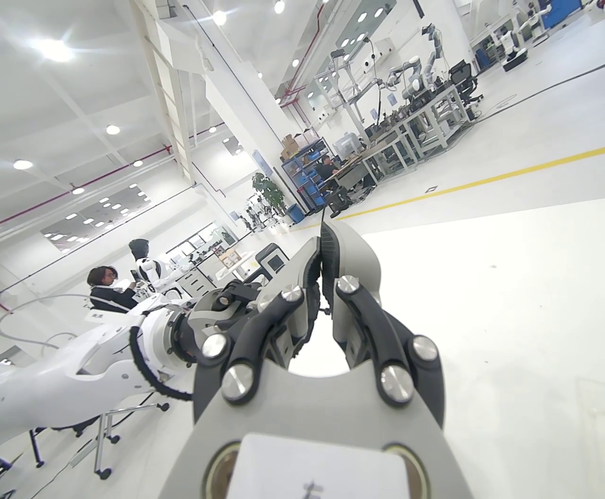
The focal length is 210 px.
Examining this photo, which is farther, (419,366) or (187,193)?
(187,193)

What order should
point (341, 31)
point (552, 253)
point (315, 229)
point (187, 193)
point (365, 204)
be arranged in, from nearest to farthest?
point (552, 253), point (365, 204), point (315, 229), point (341, 31), point (187, 193)

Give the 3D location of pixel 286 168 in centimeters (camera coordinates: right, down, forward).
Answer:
(-76.9, -143.7, 469.3)

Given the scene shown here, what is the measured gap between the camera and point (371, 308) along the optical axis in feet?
0.260

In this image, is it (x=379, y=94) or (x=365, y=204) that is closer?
(x=365, y=204)

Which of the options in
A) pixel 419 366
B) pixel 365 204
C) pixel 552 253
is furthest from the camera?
pixel 365 204

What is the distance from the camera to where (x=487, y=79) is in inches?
197.13

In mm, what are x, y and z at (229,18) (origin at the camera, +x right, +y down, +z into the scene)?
(-1840, -4332, 4248)

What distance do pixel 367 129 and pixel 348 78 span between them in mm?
1042

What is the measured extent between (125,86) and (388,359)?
6.877 m

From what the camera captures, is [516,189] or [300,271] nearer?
[300,271]

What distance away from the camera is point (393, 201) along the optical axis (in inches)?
119.74

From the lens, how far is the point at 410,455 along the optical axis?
0.049 m

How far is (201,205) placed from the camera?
656.8 cm

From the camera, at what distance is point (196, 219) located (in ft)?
21.058

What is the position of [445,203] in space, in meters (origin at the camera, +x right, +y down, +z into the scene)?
(1.258, -0.302, 2.115)

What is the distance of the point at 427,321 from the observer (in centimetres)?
37.0

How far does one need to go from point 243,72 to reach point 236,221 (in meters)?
3.830

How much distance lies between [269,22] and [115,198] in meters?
5.976

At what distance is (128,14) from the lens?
3673 millimetres

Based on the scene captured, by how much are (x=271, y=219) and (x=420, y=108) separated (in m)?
4.324

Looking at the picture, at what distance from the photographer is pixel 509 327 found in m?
0.289

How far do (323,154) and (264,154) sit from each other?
4.199 ft
